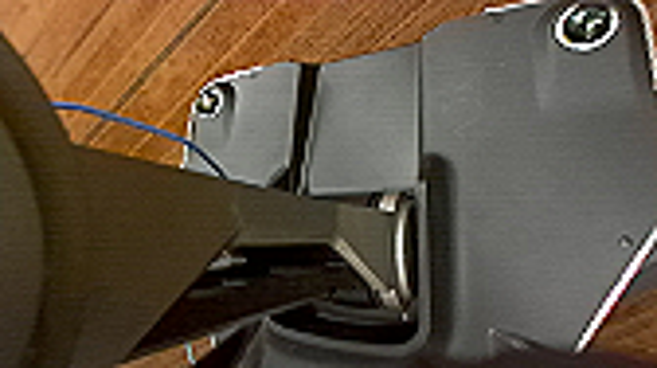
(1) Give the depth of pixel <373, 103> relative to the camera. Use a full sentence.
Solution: Relative to the camera, pixel <373, 103> sits at a depth of 525 mm.
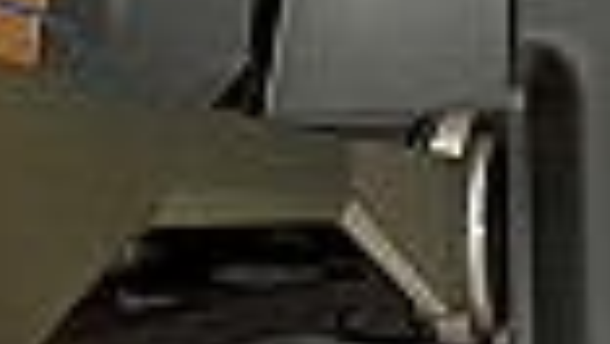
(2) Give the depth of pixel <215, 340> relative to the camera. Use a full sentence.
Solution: Relative to the camera, pixel <215, 340> sits at a depth of 221 mm.
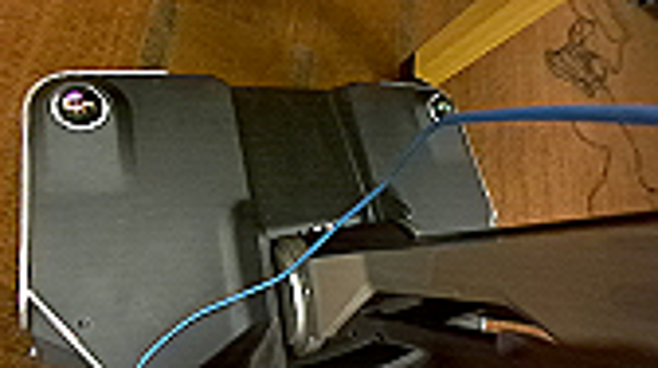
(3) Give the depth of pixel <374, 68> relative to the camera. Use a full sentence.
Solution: Relative to the camera, pixel <374, 68> sits at a depth of 951 mm.
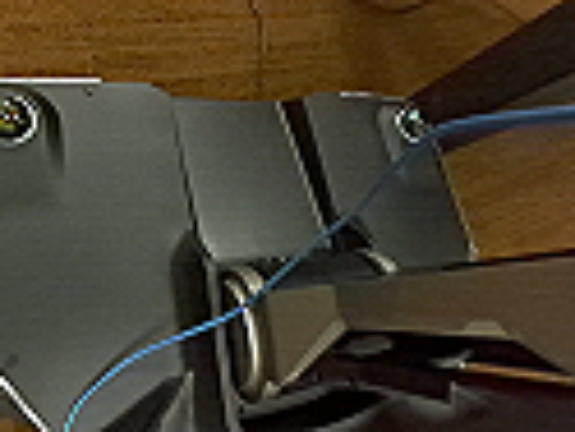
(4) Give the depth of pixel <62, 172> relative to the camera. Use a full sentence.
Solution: Relative to the camera, pixel <62, 172> sits at a depth of 410 mm.
